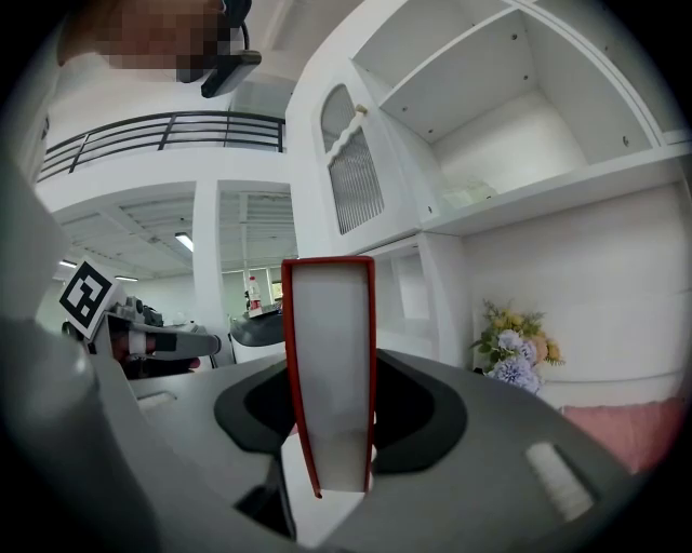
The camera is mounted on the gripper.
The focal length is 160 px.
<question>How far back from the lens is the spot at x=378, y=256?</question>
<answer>41.9 cm</answer>
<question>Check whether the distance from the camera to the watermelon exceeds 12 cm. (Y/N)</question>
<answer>I can't see the watermelon here.</answer>
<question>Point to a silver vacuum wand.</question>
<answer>I'd need a view that shows the silver vacuum wand, and this one doesn't.</answer>
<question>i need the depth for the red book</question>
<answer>6.6 cm</answer>
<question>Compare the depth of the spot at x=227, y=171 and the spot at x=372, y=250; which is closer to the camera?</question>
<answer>the spot at x=372, y=250</answer>
